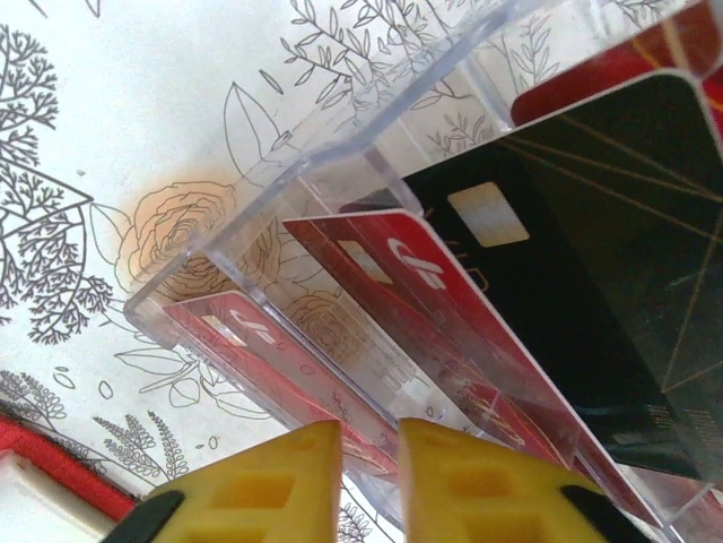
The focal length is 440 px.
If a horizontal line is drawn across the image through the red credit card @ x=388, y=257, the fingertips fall below it.
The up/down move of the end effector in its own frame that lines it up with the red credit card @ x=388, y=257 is 4.4 centimeters up.
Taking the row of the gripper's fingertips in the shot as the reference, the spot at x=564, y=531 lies below it.
